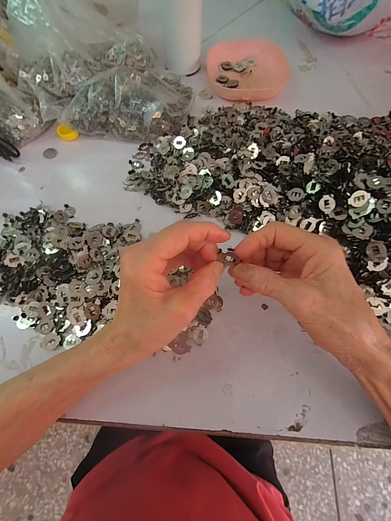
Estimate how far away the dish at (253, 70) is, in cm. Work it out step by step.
Opposite edges: (206, 69), (289, 69)
Real size ≈ 14.6 cm
Size in pixels = 289 - 206 = 83 px
Focal length ≈ 230 px
Depth = focal length * real size / size in pixels = 230 * 14.6 / 83 = 40.5 cm
